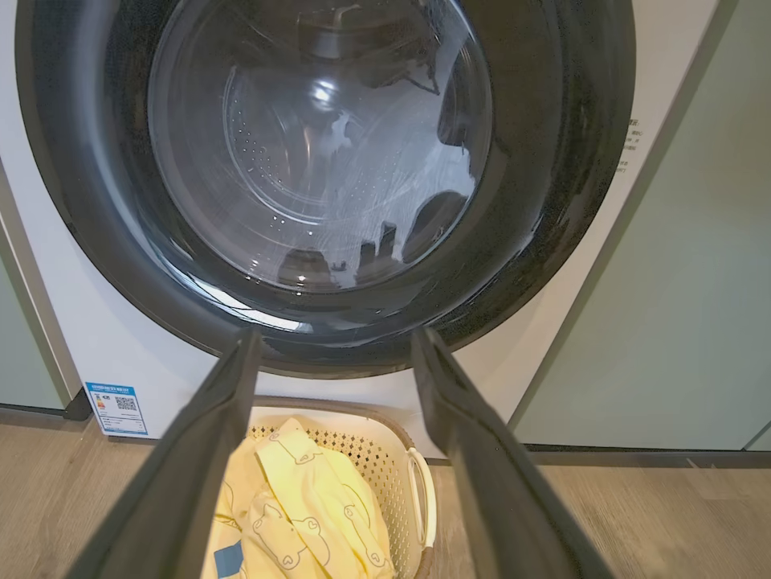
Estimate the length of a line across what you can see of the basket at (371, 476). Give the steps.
Real span ≈ 23.3 cm
Edges: (289, 398), (435, 537)
Span in the image = √((435 − 289)² + (537 − 398)²) = 202 px
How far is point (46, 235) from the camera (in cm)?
39.3
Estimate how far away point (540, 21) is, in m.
0.264
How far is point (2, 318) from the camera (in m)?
0.458
